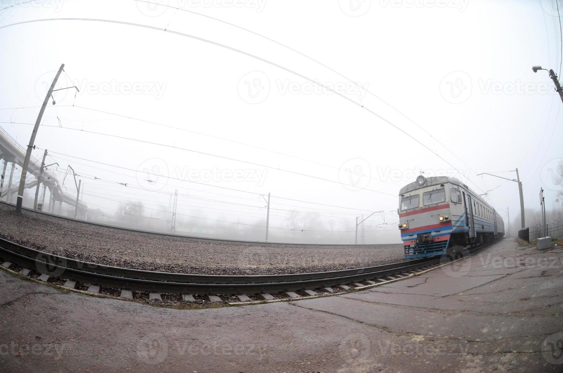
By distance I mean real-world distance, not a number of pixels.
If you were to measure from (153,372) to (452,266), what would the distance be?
9.53 metres

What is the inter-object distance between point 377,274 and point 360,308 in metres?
3.91

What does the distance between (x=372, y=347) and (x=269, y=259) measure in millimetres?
8824

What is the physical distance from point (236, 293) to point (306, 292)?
1.69 m

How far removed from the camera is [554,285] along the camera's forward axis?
3.92 meters

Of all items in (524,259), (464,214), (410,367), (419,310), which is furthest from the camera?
(464,214)

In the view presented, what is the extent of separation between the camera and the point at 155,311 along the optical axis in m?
3.66

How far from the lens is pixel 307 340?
290cm

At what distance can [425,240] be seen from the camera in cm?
1004

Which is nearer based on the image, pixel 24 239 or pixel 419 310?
pixel 419 310

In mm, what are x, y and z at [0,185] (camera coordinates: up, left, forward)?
(36, 17636, 14562)

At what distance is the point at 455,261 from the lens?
933 centimetres

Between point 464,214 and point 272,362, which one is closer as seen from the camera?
point 272,362

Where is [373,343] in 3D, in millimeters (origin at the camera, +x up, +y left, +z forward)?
(-1836, -1080, 2711)

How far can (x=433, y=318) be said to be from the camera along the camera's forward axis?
334 cm

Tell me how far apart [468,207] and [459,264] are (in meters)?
4.35

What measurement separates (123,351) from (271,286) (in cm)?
359

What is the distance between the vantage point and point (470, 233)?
11.3 meters

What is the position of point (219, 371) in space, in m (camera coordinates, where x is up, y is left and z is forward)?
(-1.76, 0.59, 2.20)

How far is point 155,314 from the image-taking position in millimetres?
3539

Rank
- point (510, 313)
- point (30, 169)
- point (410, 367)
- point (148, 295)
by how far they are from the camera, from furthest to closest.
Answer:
point (30, 169)
point (148, 295)
point (510, 313)
point (410, 367)

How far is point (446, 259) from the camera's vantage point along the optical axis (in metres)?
10.3

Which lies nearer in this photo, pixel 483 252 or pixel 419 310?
pixel 419 310
